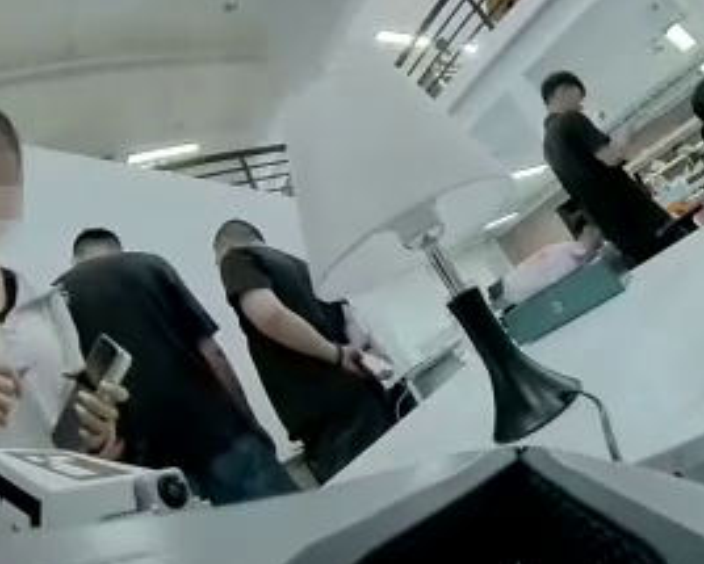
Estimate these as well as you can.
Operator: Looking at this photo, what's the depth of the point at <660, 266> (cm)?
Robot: 54.0 cm
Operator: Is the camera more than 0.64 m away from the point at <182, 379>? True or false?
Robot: true
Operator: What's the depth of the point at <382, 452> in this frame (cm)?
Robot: 63.3 cm
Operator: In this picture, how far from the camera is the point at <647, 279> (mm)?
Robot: 522 mm
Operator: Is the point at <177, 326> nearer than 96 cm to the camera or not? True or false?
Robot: false
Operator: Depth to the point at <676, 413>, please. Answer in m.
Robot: 0.165 m
